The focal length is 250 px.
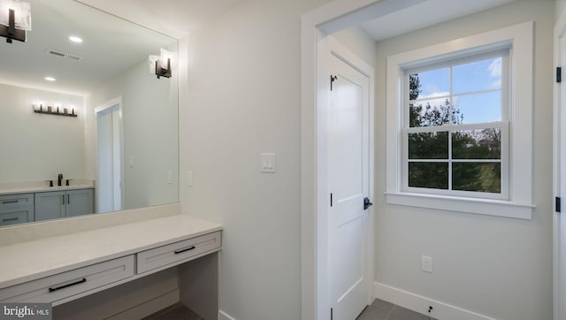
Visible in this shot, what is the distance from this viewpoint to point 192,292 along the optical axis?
7.07 feet

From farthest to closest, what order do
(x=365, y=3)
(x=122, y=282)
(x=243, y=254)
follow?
(x=243, y=254), (x=122, y=282), (x=365, y=3)

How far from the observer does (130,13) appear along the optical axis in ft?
6.34

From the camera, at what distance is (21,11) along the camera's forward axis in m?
1.52

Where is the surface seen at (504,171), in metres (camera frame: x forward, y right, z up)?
(1.88, 1.68, -0.08)

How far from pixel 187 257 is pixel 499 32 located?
2.75 metres

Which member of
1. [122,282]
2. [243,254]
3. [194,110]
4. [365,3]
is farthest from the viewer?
[194,110]

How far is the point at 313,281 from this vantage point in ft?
4.58

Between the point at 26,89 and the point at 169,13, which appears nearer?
the point at 26,89

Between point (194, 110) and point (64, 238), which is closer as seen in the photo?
point (64, 238)

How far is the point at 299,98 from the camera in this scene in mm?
1454

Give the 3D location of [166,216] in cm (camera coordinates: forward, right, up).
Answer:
(224, -105, -51)

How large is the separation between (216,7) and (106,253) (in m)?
1.78

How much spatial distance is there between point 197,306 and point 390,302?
172 cm

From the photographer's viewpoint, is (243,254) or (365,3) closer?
(365,3)

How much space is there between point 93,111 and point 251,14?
1.39 metres

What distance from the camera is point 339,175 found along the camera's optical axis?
187 cm

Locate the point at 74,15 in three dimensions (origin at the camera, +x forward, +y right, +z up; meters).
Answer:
(1.78, -1.49, 1.03)

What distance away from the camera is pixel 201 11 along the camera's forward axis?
6.18ft

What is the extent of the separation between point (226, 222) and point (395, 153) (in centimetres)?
162

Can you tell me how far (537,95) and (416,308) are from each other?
6.14 feet

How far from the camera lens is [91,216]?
72.2 inches

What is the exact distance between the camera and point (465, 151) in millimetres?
2051
